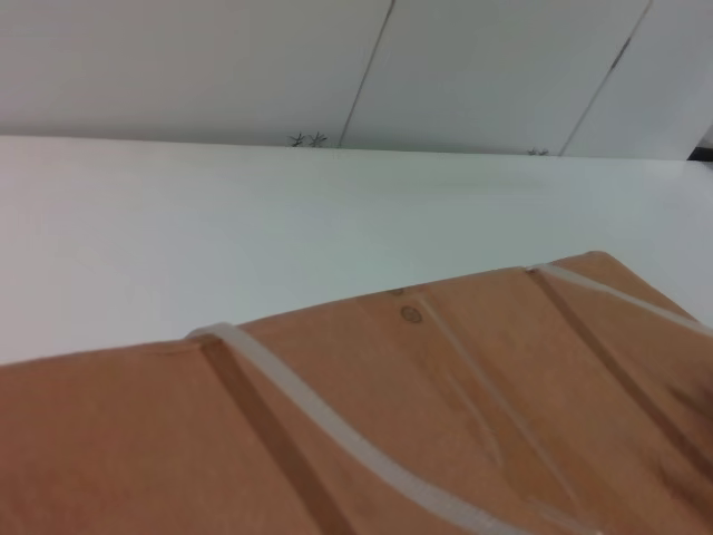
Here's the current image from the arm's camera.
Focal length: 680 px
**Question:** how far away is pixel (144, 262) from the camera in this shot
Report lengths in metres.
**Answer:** 0.518 metres.

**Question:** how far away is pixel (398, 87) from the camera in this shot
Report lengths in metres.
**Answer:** 0.792 metres.

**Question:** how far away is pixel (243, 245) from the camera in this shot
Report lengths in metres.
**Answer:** 0.577 metres.

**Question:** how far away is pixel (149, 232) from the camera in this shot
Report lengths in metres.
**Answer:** 0.551 metres.

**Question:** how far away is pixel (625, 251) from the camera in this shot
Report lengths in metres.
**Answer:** 0.814 metres.

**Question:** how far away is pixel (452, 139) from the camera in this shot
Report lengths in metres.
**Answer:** 0.897 metres.

